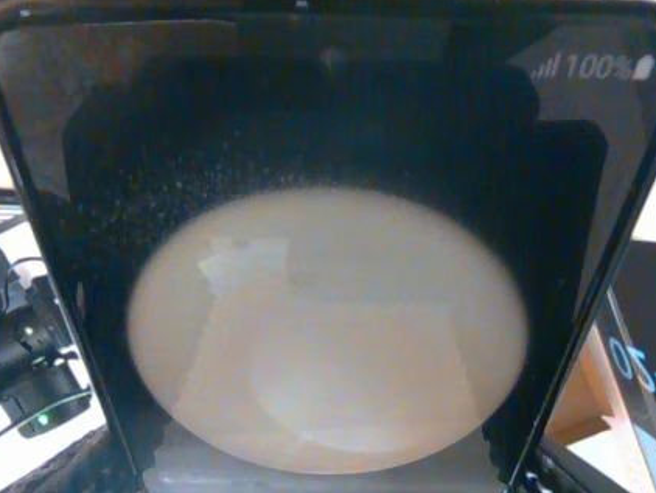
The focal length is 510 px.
The phone has a depth from the camera of 6 cm.
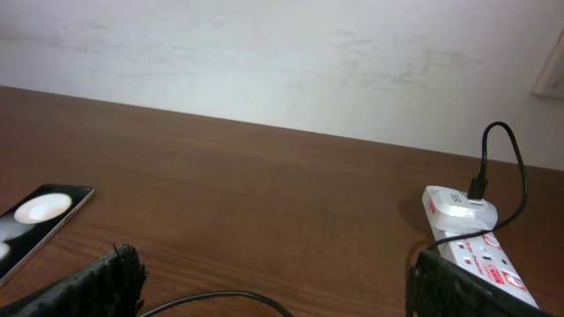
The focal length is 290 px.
The phone has a depth from the camera of 33 cm.
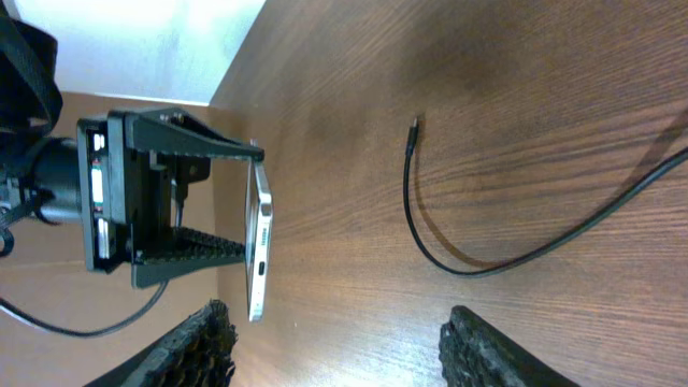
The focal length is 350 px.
The phone has a depth from the camera of 17 cm.
